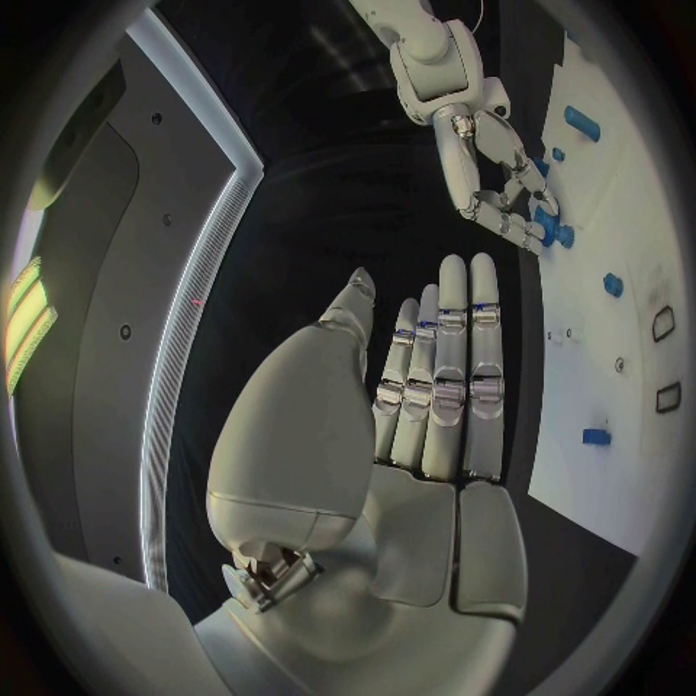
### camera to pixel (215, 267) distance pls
41.1in

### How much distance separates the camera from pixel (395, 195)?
27.8in

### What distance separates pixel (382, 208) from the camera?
28.0in

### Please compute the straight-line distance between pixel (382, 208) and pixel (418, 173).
9.2in

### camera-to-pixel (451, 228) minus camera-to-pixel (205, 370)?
-10.1in

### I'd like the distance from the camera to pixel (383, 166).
30.4in

